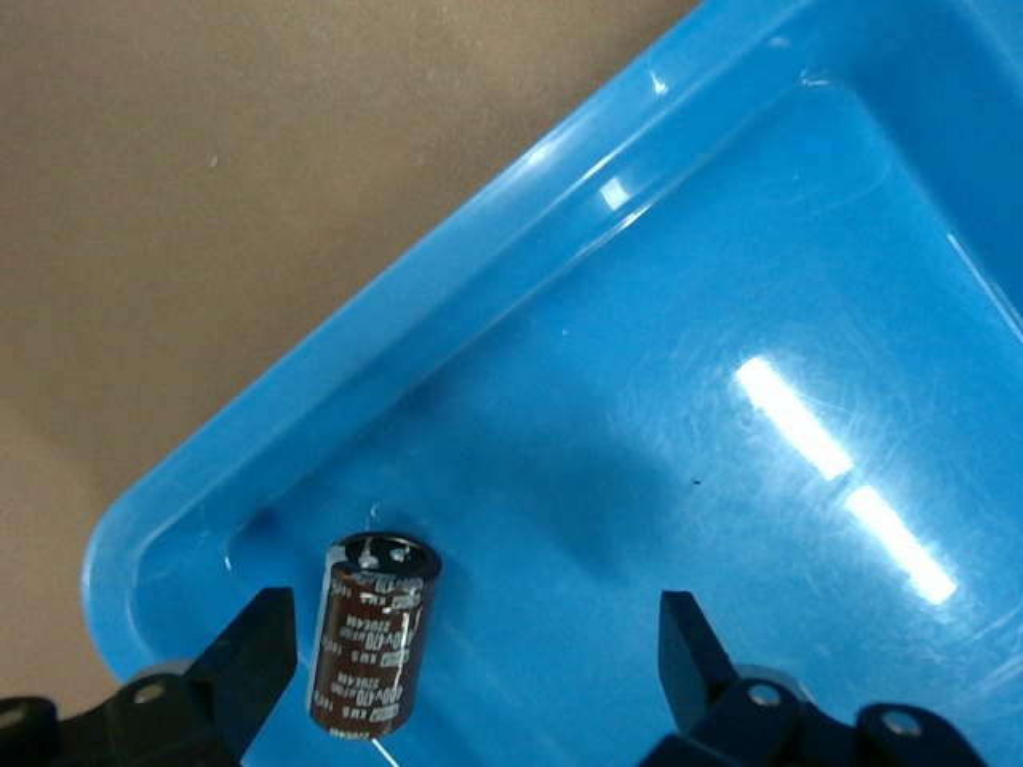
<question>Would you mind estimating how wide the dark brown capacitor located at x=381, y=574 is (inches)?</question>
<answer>approx. 1.1 in</answer>
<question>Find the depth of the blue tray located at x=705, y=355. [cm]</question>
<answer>approx. 16.3 cm</answer>
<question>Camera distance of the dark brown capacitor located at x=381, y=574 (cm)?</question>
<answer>approx. 15.5 cm</answer>
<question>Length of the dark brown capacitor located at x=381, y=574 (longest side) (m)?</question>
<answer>approx. 0.052 m</answer>
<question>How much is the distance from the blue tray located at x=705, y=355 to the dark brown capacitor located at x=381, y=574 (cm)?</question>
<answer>approx. 10.1 cm</answer>
